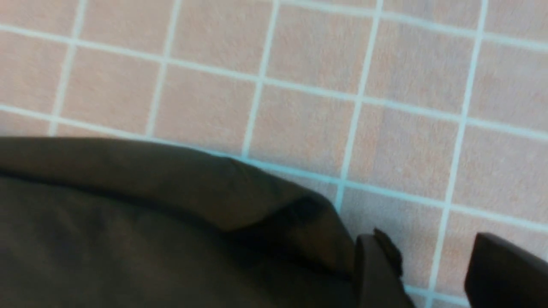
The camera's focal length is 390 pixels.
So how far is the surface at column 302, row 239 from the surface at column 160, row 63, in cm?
10.8 cm

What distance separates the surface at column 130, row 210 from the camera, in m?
0.175 m

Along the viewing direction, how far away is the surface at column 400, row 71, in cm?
17.9 cm

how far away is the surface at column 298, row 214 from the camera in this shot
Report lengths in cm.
17.1 cm

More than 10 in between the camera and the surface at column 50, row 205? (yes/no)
no

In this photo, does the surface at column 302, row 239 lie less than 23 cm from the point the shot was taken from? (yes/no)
yes

